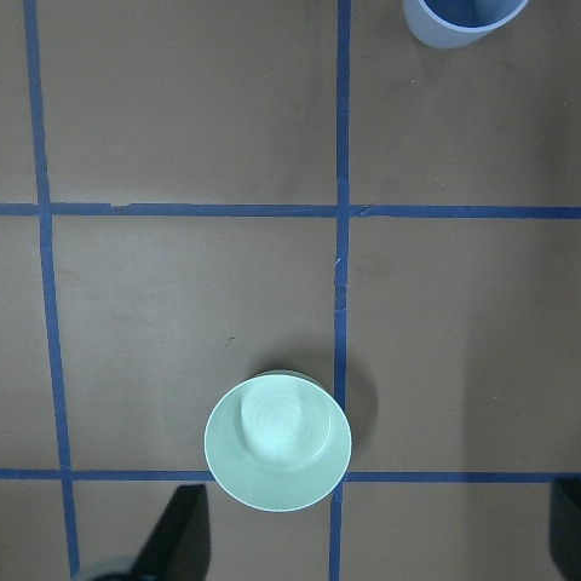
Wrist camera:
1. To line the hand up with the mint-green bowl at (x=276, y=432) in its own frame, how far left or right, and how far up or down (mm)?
You'd move 64 mm left and 105 mm down.
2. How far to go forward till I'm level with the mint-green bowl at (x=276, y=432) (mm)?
It's 328 mm.
